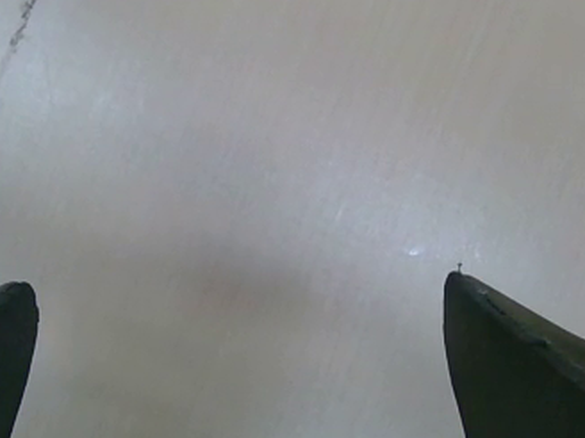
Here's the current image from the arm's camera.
Compute the norm of the vector from point column 441, row 209 to the pale wooden worktop at pixel column 277, row 6. -> 3.4 inches.
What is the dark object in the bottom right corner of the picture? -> A gripper finger
Depth reading at the pale wooden worktop at pixel column 277, row 6? -> 9.1 inches.
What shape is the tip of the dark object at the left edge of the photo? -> Rounded
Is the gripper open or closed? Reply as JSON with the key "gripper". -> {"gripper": "open"}
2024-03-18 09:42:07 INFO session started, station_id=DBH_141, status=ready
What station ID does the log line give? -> DBH_141
How far is point column 54, row 38 from where the picture was taken? -> 8.6 inches.
